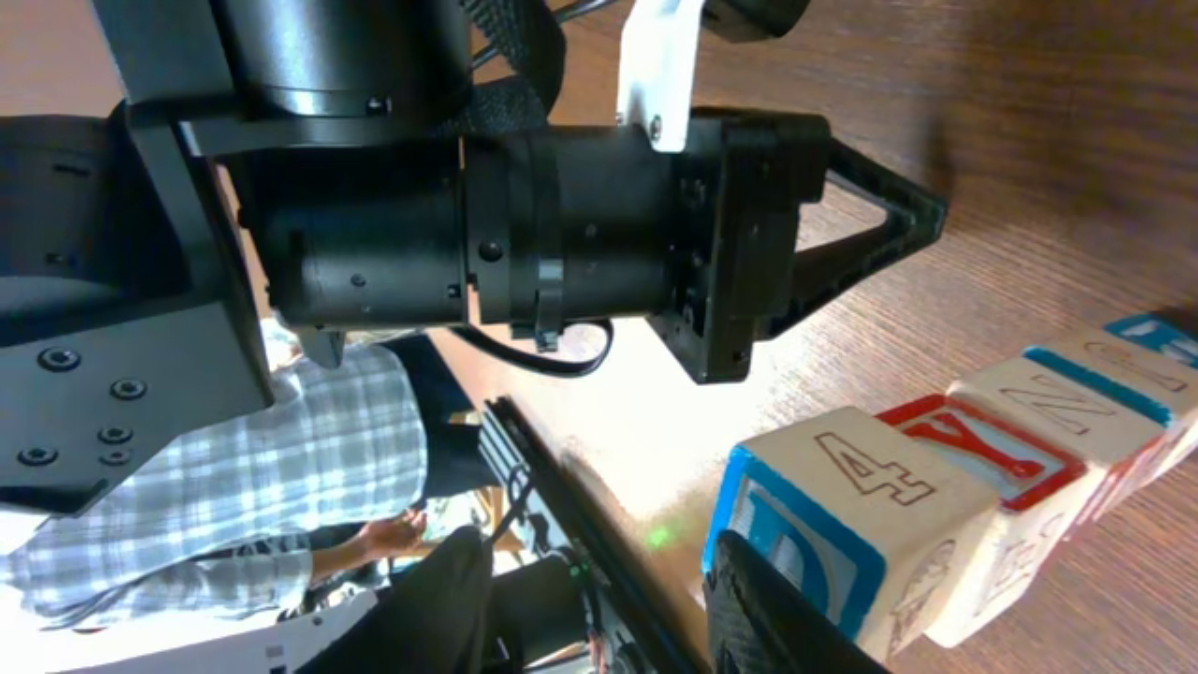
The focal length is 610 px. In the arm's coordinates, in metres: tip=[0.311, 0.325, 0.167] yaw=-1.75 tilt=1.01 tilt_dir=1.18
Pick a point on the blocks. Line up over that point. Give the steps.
Blocks: at (878, 497)
Spot straight below the gripper: (1067, 375)
Gap right in the picture ≈ 0.024 m, after correcting for the viewing angle (in raw pixels, the point is left of the landing spot)
Gap up in the picture ≈ 0.010 m, after correcting for the viewing angle (in raw pixels, the point is below the landing spot)
Picture right, in the arm's axes = (cos(yaw), sin(yaw)) = (cos(-1.75), sin(-1.75)) = (-0.178, -0.984)
Picture up, in the arm's axes = (-sin(yaw), cos(yaw)) = (0.984, -0.178)
Move = gap right × picture right + gap up × picture up = 0.024 × (-0.178, -0.984) + 0.010 × (0.984, -0.178) = (0.006, -0.025) m
Target = tip + move = (0.311, 0.325) + (0.006, -0.025) = (0.317, 0.300) m
Distance to move = √(0.006² + (-0.025)²) = 0.026 m
Lined up before the move (within 0.02 m)? 0.026 ≥ 0.02, so no
